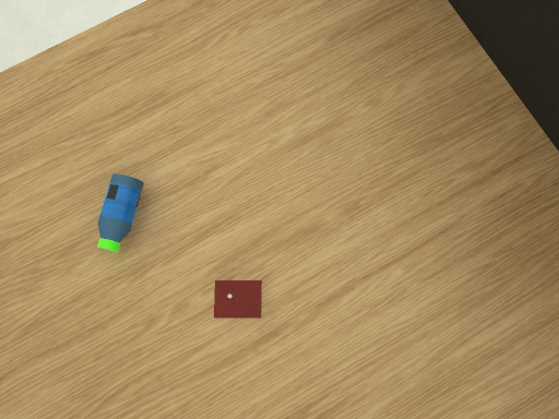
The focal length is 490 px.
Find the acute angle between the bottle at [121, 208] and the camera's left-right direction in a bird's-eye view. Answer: 78°.
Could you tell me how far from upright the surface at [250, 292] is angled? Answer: 90°.
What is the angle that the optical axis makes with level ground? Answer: 78°.
